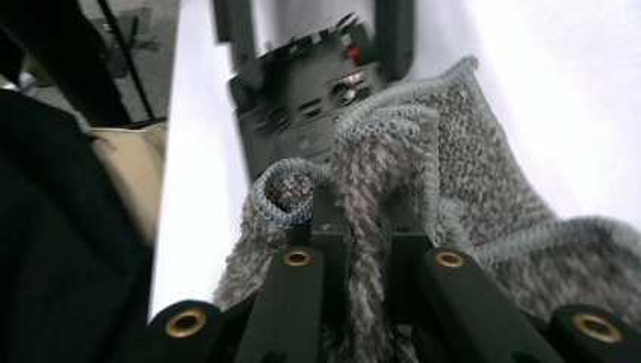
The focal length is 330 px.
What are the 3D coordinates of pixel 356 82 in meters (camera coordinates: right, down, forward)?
(0.015, -0.041, 0.136)

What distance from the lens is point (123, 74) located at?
1.08 metres

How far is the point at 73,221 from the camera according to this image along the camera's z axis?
0.22 metres

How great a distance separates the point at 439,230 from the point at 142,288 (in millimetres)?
205

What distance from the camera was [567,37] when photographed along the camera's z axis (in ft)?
0.62

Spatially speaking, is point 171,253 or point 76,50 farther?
point 76,50

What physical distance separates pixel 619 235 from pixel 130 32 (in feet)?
4.79

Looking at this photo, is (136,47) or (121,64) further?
(136,47)

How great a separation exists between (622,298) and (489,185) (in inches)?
1.65

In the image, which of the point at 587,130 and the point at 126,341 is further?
the point at 126,341

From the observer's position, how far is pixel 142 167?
0.886 feet

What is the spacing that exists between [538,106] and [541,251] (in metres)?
0.11

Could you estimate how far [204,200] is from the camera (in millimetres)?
158

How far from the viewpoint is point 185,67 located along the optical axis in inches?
7.69

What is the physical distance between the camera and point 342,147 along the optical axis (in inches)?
3.41

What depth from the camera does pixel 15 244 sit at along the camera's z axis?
0.661 feet

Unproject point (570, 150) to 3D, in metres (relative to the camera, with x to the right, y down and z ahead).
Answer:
(0.122, -0.015, 0.159)
